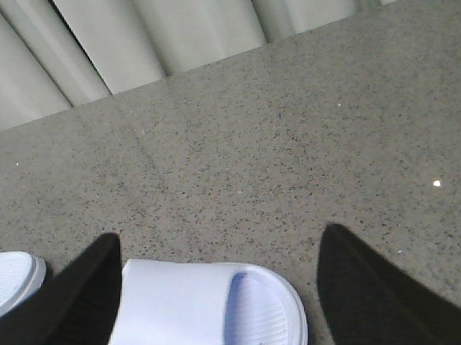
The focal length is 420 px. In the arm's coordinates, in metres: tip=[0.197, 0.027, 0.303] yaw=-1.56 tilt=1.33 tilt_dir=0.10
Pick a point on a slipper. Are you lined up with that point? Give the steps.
Slipper: pixel (186, 311)
Going straight down, the gripper lands: below the image
Error right in the image ≈ -0.076 m
Error up in the image ≈ 0.085 m
Image right, in the arm's axes = (cos(yaw), sin(yaw)) = (cos(-1.56), sin(-1.56)) = (0.011, -1.000)
Image up, in the arm's axes = (-sin(yaw), cos(yaw)) = (1.000, 0.011)
Move = error right · image right + error up · image up = -0.076 · (0.011, -1.000) + 0.085 · (1.000, 0.011) = (0.084, 0.077) m
Target = tip + move = (0.197, 0.027) + (0.084, 0.077) = (0.281, 0.104) m
Length of the move = √(0.084² + 0.077²) = 0.114 m
Lined up (within 0.02 m)? 0.114 ≥ 0.02, so no
